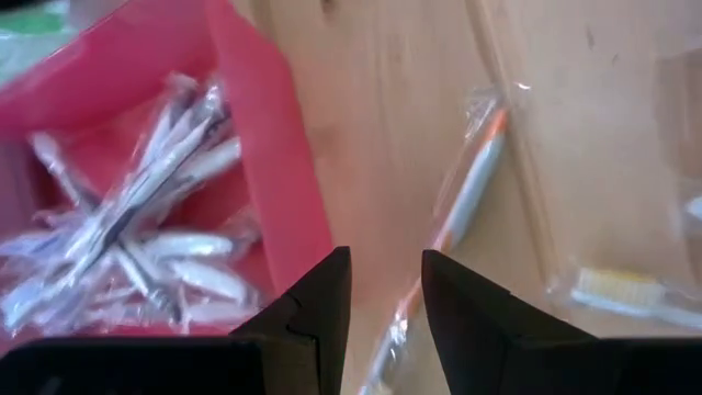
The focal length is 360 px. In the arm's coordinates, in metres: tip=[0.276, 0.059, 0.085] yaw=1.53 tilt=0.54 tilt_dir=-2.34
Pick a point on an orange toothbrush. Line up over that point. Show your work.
Orange toothbrush: pixel (466, 203)
Spot straight below the gripper: (438, 238)
Error right in the image ≈ 0.014 m
Error up in the image ≈ 0.018 m
Image right, in the arm's axes = (cos(yaw), sin(yaw)) = (cos(1.53), sin(1.53)) = (0.041, 0.999)
Image up, in the arm's axes = (-sin(yaw), cos(yaw)) = (-0.999, 0.041)
Move = error right × image right + error up × image up = 0.014 × (0.041, 0.999) + 0.018 × (-0.999, 0.041) = (-0.017, 0.015) m
New position = tip + move = (0.276, 0.059) + (-0.017, 0.015) = (0.259, 0.074) m
Distance to move = √((-0.017)² + 0.015²) = 0.023 m
Lined up before the move (within 0.02 m)? 0.023 ≥ 0.02, so no
